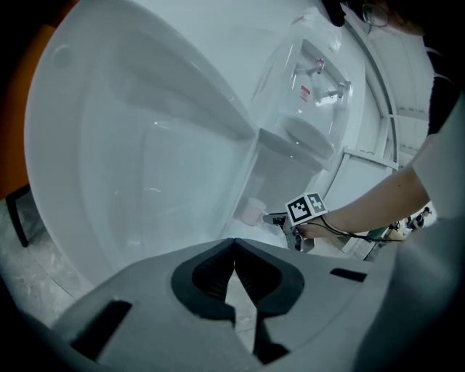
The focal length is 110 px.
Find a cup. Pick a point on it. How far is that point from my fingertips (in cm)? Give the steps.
Where the fingertips would meet: at (239, 235), depth ~ 11.0 cm
Cup: at (254, 209), depth ~ 42.3 cm
Forward = object depth - fingertip depth = 42.3 - 11.0 = 31.3 cm
Right of the fingertips ~ 8.0 cm
Down from the fingertips ~ 4.3 cm
Total distance = sqrt(forward**2 + right**2 + down**2) = sqrt(31.3**2 + 8.0**2 + 4.3**2) = 32.6 cm
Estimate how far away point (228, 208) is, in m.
0.28
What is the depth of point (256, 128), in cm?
21.6
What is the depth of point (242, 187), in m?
0.30
